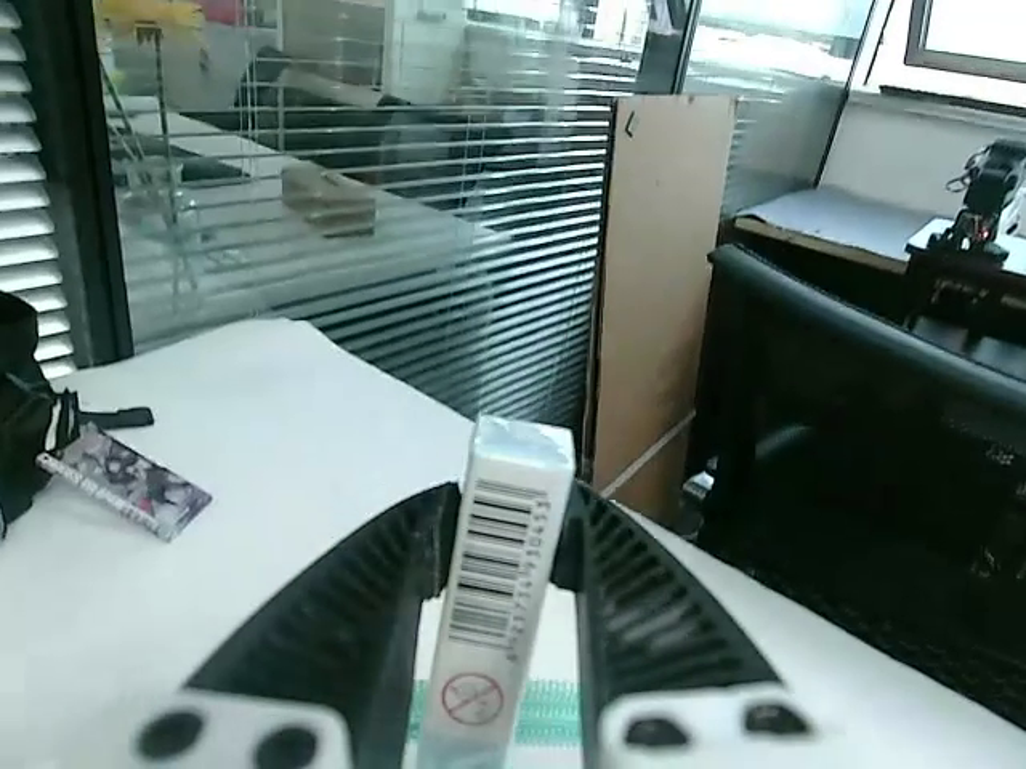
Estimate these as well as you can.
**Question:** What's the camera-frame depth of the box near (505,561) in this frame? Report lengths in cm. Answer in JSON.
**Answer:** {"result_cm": 13}

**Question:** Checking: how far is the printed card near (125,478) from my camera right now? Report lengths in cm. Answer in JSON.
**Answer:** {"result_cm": 49}

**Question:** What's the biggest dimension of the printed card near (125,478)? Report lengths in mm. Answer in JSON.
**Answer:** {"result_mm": 96}

